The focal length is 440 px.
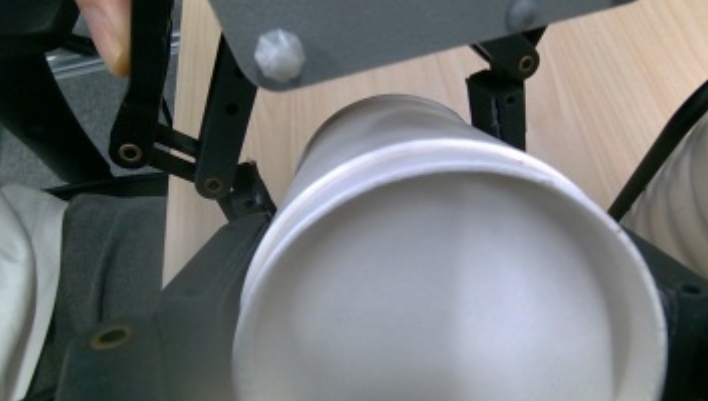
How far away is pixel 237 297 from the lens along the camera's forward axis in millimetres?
73

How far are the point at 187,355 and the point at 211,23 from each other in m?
0.35

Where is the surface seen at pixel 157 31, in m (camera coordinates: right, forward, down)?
(-0.044, 0.102, -0.038)

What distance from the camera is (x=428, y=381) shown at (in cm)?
6.7

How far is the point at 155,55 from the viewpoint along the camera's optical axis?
104 mm

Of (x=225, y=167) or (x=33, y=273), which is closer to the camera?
(x=225, y=167)

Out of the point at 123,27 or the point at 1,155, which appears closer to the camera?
the point at 123,27

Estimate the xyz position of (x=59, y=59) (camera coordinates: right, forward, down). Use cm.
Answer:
(-83.0, 128.0, -39.8)

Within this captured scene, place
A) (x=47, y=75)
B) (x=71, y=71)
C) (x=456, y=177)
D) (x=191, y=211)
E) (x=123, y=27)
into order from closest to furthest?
(x=456, y=177) < (x=123, y=27) < (x=191, y=211) < (x=47, y=75) < (x=71, y=71)

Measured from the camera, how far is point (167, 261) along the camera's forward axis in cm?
25.8

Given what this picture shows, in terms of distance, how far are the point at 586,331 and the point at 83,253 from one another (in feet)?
1.17

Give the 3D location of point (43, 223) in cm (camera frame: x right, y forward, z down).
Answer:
(-23.8, 34.5, 1.8)

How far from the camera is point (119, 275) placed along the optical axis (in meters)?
0.33

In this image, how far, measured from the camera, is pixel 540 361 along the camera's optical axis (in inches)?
2.60

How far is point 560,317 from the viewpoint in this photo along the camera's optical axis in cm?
6.5

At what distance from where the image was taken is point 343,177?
0.06 metres

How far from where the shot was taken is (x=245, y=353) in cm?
6.6

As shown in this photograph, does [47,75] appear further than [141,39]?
Yes

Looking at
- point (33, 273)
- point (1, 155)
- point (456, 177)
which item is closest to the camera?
point (456, 177)

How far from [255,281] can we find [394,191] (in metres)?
0.03

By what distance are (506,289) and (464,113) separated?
0.793ft

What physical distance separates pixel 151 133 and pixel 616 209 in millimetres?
171
